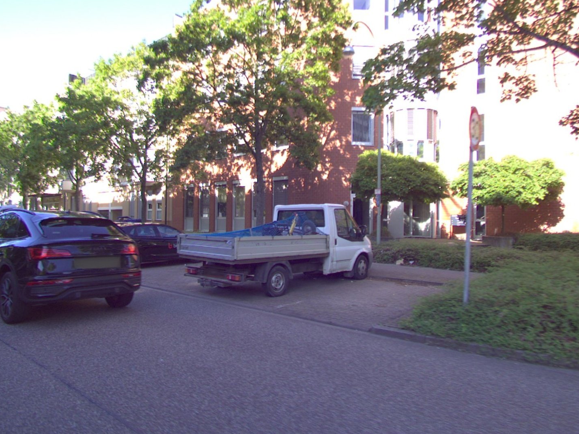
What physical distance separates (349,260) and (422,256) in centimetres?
382

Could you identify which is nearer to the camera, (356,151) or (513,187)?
(513,187)

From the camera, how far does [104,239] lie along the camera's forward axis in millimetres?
5163

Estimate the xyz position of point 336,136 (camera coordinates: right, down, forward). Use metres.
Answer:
(2.50, -4.16, 21.67)

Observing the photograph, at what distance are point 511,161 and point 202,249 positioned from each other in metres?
14.8

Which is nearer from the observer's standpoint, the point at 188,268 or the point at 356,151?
the point at 188,268

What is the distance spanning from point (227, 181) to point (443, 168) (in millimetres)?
14002

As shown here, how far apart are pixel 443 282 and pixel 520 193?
971 cm

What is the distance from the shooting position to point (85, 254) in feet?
16.6

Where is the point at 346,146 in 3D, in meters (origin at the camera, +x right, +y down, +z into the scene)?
(3.05, -3.66, 21.70)

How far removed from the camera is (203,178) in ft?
91.4

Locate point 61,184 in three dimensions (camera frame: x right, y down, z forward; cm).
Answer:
(-2290, -320, 3998)

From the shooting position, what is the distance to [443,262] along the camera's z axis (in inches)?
480

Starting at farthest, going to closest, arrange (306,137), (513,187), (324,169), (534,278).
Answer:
(324,169)
(513,187)
(306,137)
(534,278)

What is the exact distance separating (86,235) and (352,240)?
6521mm

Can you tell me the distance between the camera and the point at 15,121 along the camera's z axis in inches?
1441

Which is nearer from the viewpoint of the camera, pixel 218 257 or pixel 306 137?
pixel 218 257

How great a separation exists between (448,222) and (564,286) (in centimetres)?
1748

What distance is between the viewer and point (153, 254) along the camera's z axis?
577cm

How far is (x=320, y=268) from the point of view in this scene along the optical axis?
1016 centimetres

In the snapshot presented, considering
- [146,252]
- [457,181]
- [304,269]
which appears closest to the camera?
[146,252]

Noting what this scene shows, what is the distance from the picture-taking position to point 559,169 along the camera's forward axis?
56.9 ft

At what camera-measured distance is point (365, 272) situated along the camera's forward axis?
10.6m
